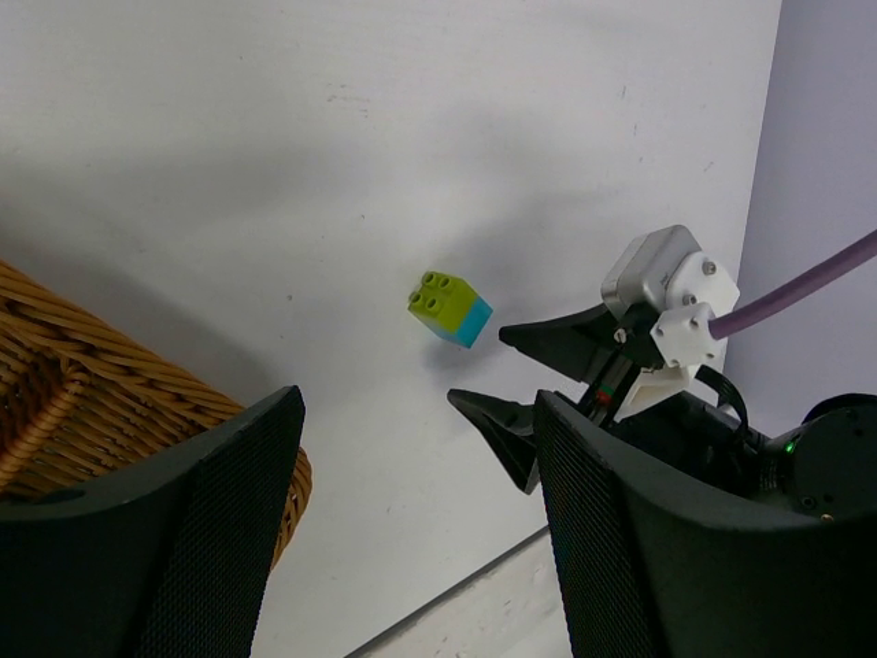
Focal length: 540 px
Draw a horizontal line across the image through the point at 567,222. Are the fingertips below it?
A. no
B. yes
B
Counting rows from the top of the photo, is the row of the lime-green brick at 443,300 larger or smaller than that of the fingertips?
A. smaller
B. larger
A
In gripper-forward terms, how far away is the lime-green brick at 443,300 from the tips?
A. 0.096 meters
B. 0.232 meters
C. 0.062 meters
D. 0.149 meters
D
